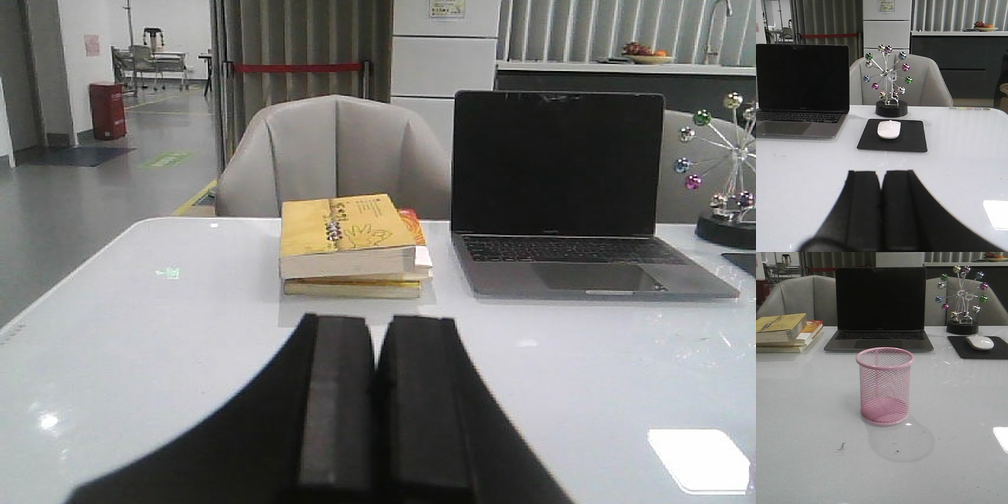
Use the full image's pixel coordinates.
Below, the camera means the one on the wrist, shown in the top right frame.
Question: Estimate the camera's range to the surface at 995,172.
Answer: 20.1in.

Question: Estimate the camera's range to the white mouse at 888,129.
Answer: 25.3in.

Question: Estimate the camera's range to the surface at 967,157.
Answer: 22.2in.

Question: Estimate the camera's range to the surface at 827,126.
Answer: 27.8in.

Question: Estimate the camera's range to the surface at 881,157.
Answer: 22.0in.

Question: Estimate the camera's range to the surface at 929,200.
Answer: 3.7in.

